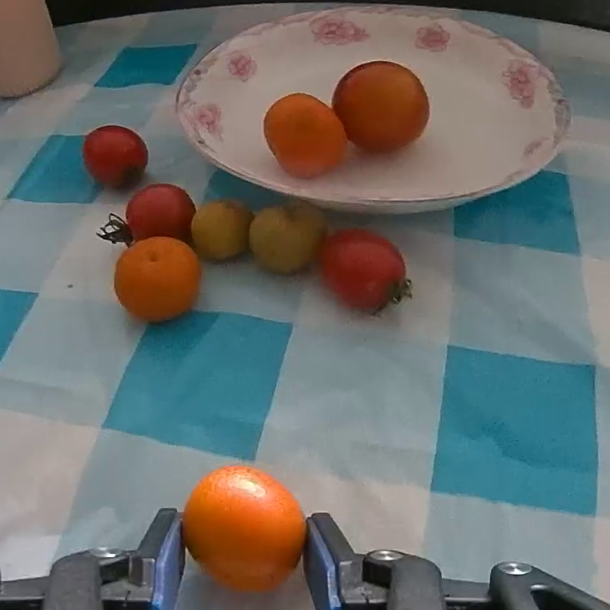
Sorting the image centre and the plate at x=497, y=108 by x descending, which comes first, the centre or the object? the object
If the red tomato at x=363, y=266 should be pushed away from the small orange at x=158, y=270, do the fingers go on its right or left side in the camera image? left
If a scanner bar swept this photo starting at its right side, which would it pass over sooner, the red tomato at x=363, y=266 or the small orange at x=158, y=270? the red tomato
